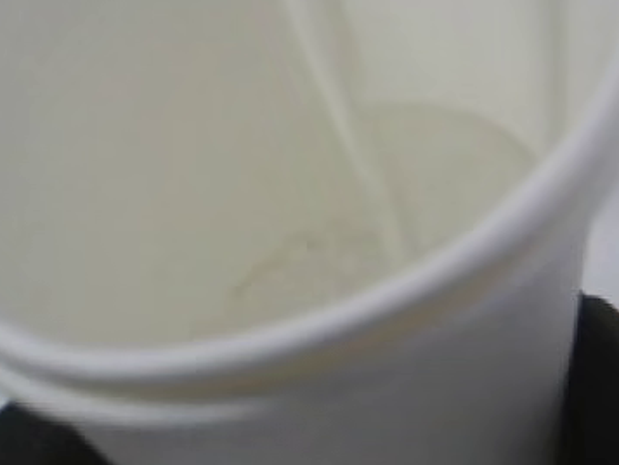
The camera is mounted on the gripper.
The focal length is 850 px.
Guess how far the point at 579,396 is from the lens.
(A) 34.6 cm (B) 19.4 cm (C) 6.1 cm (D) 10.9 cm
D
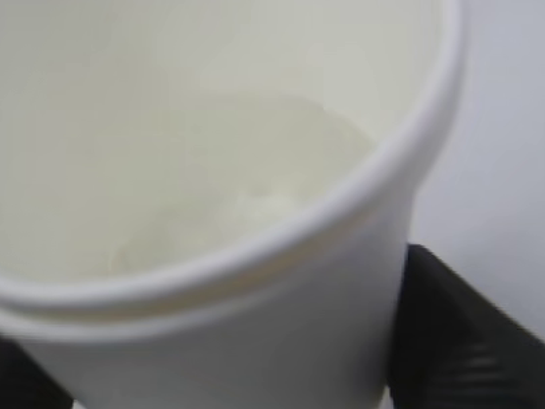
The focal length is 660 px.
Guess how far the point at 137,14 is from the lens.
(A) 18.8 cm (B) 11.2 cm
B
